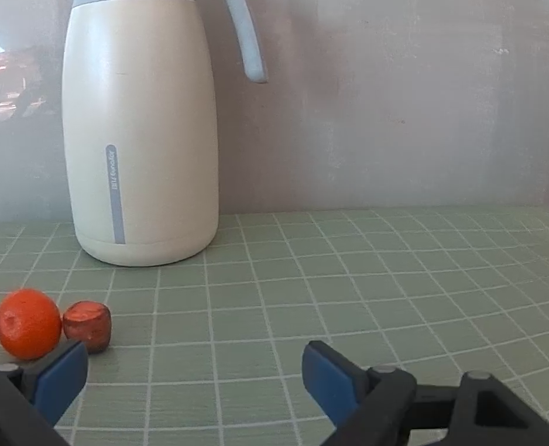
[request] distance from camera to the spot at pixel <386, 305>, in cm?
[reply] Close to 29.6 cm.
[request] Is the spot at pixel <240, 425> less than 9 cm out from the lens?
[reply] no
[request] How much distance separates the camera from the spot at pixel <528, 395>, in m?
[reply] 0.210 m.
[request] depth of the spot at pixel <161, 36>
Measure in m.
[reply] It's roughly 0.278 m from the lens.
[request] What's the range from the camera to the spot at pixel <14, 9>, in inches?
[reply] Close to 13.5 in.
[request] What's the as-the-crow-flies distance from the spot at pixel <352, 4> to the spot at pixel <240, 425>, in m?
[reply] About 0.394 m apart.
